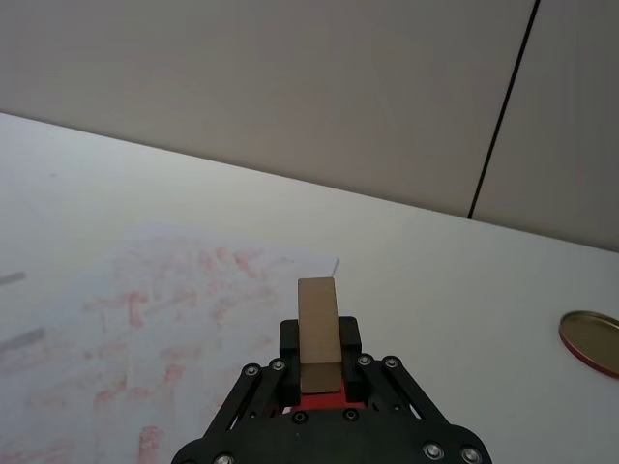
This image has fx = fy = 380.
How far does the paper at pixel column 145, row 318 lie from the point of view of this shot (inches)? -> 11.3 inches
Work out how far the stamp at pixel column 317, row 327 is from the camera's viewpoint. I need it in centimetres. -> 16.1 centimetres
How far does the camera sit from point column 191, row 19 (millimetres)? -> 499 millimetres
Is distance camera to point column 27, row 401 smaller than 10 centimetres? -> no
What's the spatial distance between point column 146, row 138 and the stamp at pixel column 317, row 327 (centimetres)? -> 55.0 centimetres
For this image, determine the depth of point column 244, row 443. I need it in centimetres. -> 10.1 centimetres
